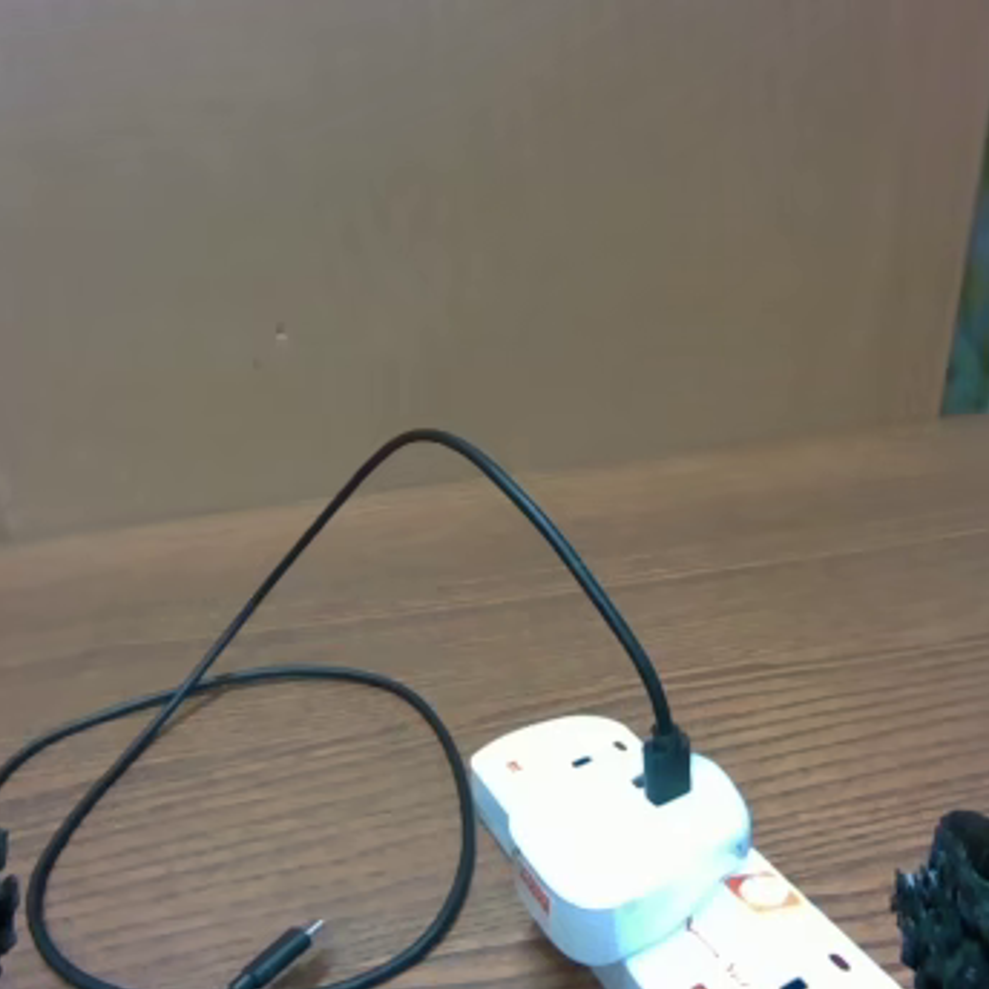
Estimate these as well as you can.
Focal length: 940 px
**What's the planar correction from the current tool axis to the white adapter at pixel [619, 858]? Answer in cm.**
4.0 centimetres to the right; 12.8 centimetres down

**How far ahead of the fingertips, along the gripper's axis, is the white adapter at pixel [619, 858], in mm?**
129 millimetres

